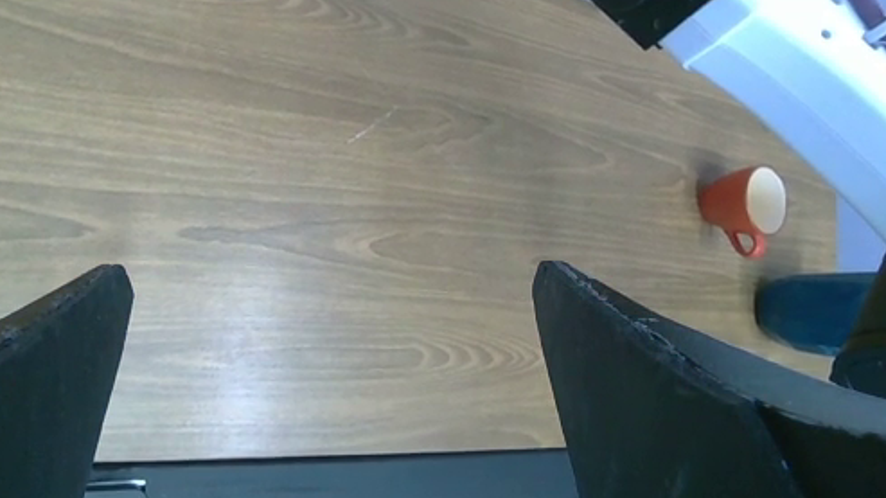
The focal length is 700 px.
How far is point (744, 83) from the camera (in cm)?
30.9
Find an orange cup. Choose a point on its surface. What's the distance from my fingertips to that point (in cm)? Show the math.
Where the fingertips would meet: pixel (330, 277), depth: about 14.9 cm
Orange cup: pixel (743, 205), depth: about 63.0 cm
Ahead = object depth - fingertip depth = 63.0 - 14.9 = 48.1 cm
Right of the fingertips: about 36.7 cm
Down from the fingertips: about -0.7 cm
Total distance = sqrt(ahead^2 + right^2 + down^2) = sqrt(48.1^2 + 36.7^2 + (-0.7)^2) = 60.5 cm
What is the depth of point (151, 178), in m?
0.42
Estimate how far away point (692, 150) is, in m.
0.68
